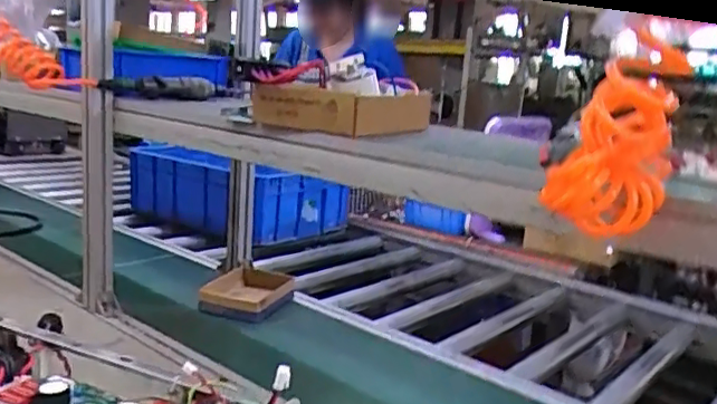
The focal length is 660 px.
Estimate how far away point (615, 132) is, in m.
0.506
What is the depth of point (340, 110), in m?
0.932
